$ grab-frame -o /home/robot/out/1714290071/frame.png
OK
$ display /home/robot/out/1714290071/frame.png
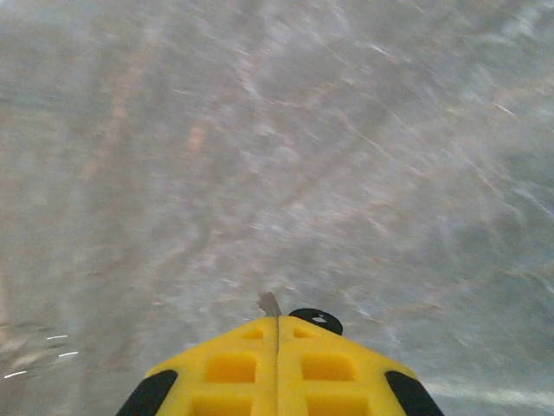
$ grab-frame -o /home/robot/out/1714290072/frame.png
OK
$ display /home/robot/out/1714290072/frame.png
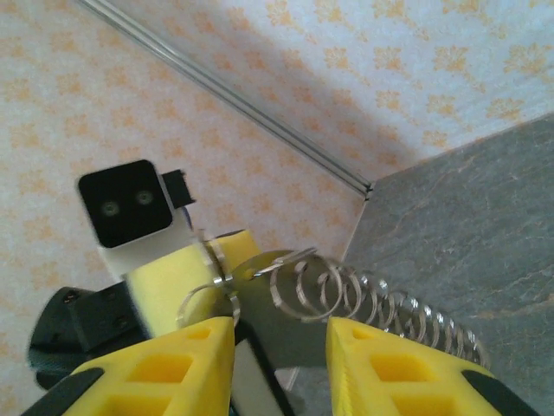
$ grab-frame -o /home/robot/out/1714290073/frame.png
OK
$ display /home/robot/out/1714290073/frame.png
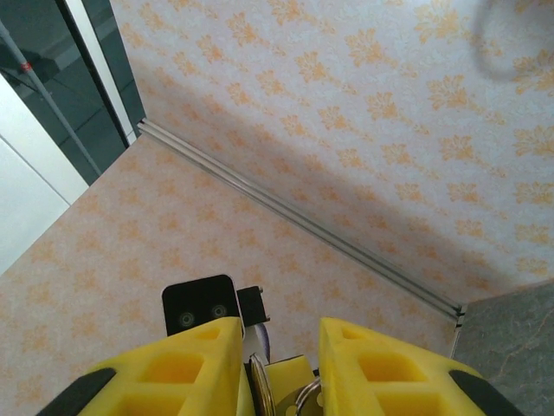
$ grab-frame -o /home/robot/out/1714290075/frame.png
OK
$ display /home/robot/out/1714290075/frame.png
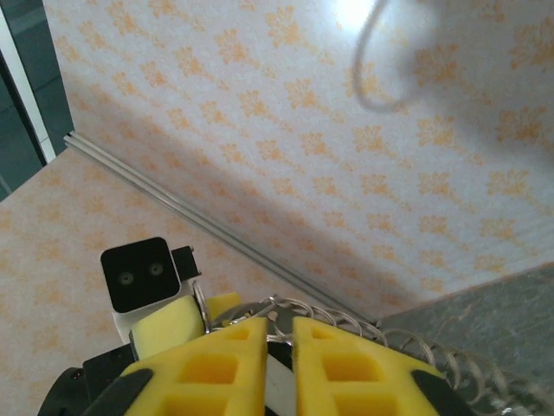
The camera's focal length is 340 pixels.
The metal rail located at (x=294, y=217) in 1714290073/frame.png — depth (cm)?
87.2

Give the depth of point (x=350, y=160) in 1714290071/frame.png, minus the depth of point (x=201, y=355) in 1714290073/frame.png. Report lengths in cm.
11.2

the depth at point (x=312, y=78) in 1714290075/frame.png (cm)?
47.7

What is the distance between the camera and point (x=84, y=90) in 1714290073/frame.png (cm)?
271.8

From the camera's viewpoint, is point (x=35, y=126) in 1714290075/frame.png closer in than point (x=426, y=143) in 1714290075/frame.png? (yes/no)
No.

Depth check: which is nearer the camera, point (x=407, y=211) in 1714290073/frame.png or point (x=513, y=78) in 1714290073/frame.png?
point (x=513, y=78) in 1714290073/frame.png

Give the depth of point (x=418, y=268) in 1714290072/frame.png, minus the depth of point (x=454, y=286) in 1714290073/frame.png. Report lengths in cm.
-22.3

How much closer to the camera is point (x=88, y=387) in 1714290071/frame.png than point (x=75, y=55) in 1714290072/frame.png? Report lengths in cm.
34.6

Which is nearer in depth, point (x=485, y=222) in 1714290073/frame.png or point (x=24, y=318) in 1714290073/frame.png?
point (x=485, y=222) in 1714290073/frame.png

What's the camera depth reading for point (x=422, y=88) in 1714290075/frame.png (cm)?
42.2

